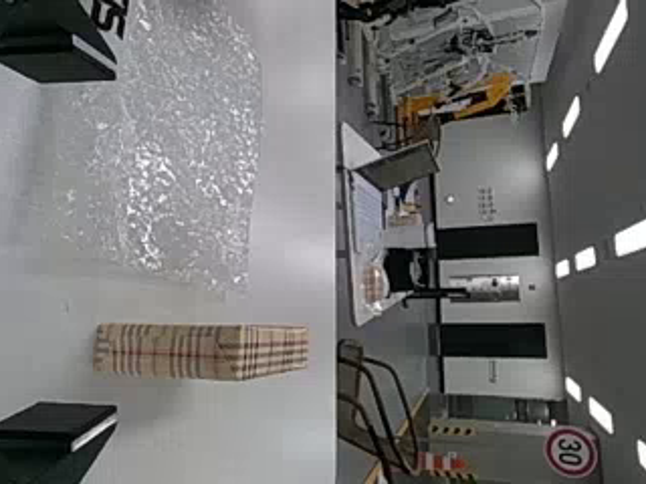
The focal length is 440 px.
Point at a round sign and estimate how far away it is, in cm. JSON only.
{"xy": [570, 448], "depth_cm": 421.3}
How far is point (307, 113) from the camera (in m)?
0.680
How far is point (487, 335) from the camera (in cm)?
984.4
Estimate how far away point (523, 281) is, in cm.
955.3
